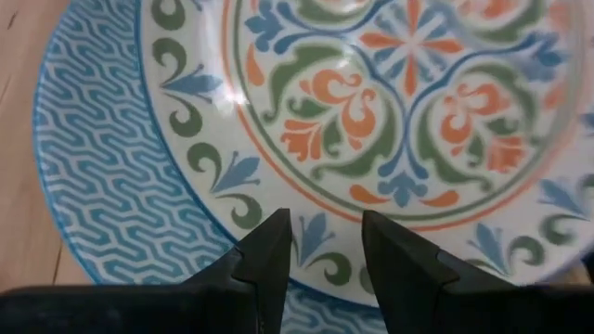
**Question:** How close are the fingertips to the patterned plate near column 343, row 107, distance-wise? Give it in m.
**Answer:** Around 0.045 meters to the patterned plate near column 343, row 107.

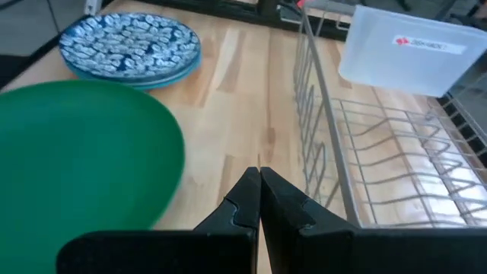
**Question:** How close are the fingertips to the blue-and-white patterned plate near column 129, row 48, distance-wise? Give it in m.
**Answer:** Around 0.397 meters to the blue-and-white patterned plate near column 129, row 48.

